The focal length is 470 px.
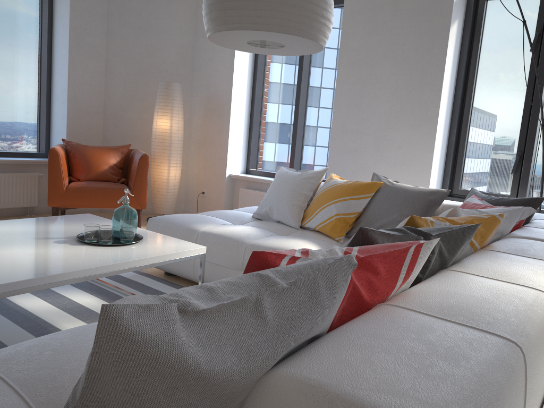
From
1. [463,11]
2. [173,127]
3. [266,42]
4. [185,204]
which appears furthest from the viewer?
[185,204]

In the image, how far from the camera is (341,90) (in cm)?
441

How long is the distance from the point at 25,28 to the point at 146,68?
4.31 feet

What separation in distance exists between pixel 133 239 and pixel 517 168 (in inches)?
125

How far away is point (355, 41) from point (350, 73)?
29 cm

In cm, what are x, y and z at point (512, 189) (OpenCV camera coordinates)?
(202, -12, 397)

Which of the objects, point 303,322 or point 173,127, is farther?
point 173,127

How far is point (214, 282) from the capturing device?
2.37 ft

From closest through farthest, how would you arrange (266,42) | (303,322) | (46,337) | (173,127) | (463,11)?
(303,322)
(46,337)
(266,42)
(463,11)
(173,127)

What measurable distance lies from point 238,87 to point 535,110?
2.96 m

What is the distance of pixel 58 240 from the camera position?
233 centimetres

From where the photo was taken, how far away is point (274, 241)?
283 cm

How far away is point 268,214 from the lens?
3.50 meters

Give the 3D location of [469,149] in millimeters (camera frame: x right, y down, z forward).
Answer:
(1759, -485, 4199)

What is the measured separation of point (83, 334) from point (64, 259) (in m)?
0.77

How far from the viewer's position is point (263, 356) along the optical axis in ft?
2.08

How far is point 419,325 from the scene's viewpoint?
2.72ft

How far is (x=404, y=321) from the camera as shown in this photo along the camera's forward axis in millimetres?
847

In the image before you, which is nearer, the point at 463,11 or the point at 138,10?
the point at 463,11

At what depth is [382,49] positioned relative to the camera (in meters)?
4.14

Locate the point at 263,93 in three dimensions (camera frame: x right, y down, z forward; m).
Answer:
(-0.10, -1.30, 5.54)

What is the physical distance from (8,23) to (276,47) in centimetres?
392

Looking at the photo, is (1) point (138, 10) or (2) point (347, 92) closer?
(2) point (347, 92)
